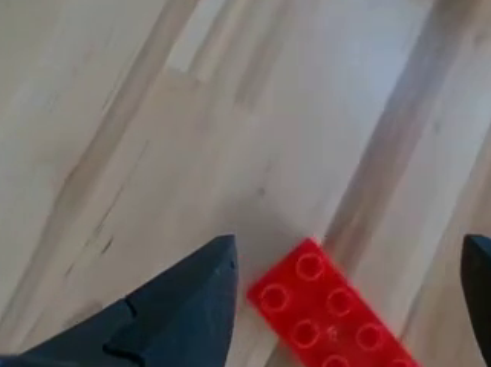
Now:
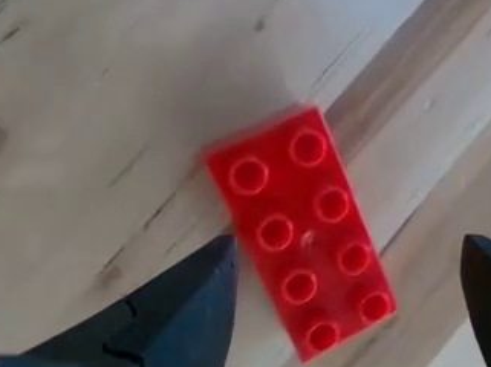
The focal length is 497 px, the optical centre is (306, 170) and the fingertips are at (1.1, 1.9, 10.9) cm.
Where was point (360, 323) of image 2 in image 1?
out of view
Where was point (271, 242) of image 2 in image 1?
[304, 341]
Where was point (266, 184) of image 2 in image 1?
[288, 300]
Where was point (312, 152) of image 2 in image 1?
[315, 269]
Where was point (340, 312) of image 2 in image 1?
out of view
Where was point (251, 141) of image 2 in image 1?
[269, 274]
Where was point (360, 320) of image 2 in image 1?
out of view
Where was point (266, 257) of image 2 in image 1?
[304, 352]
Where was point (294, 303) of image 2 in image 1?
out of view
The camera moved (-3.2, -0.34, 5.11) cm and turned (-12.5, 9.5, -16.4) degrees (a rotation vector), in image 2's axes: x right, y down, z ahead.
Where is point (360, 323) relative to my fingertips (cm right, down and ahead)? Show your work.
In image 1: out of view, so can't triangulate
Depth by eye ≈ 13.9 cm
Right of the camera = (x − centre x) × depth / focal length = (360 − 306) × 13.9 / 497 = 1.5 cm
Down from the camera = (y − centre y) × depth / focal length = (323 − 170) × 13.9 / 497 = 4.3 cm
From the fingertips = (right, down, depth) − fingertips = (1.5, 4.3, 13.9) − (1.1, 1.9, 10.9) = (0.4, 2.4, 3.0) cm
Would closing now pinch that exact spot? no
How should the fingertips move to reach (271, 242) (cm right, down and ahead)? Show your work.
In image 1: (304, 341)
Lens distortion: small
With the camera's turn undone = (304, 341) rotated by (12.5, -9.5, 16.4) degrees = (192, 211)
Parallax in x = 192 − 271 = -79 px
Pixels from centre = 192 − 306 = -114 px
Depth = (focal length × move right − pixels from centre × move ahead) / parallax = (497 × (-3.2) − (-114) × 5.11) / (-79) = (-1590.4 − (-582.54)) / (-79) = -1007.86 / (-79) = 12.8 cm
Right of the camera = (x − centre x) × depth / focal length = (271 − 306) × 12.8 / 497 = -0.9 cm
Down from the camera = (y − centre y) × depth / focal length = (242 − 170) × 12.8 / 497 = 1.9 cm
From the fingertips = (right, down, depth) − fingertips = (-0.9, 1.9, 12.8) − (1.1, 1.9, 10.9) = (-2.0, 0.0, 1.9) cm
Would closing now pinch that exact spot? no
